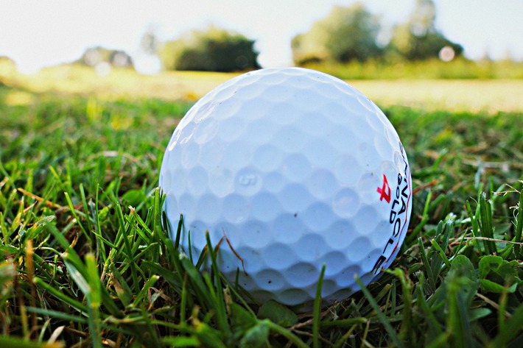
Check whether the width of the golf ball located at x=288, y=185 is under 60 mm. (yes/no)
Yes
